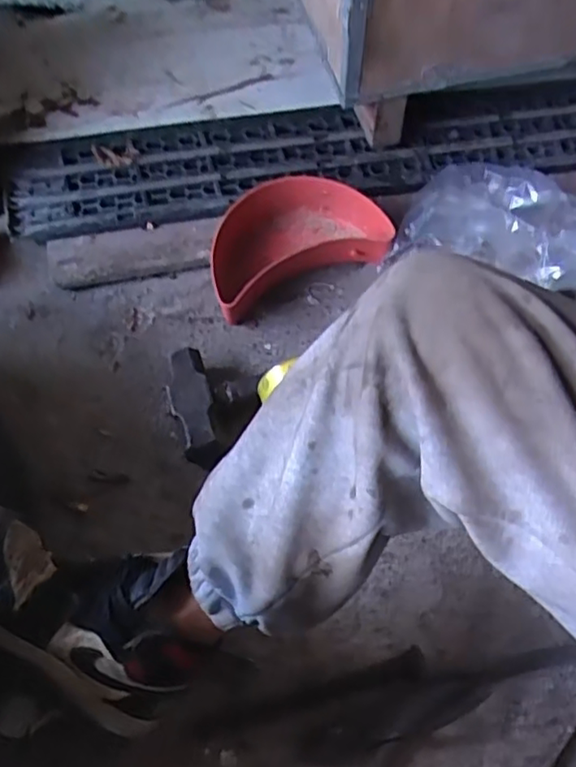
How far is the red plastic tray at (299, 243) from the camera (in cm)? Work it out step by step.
Edges: (214, 293), (387, 216)
True span ~ 25.3 cm
Apparent span = sqrt((387 - 214)**2 + (293 - 216)**2) = 189 px
Focal length ~ 630 px
Depth = focal length * true span / apparent span = 630 * 25.3 / 189 = 84.3 cm
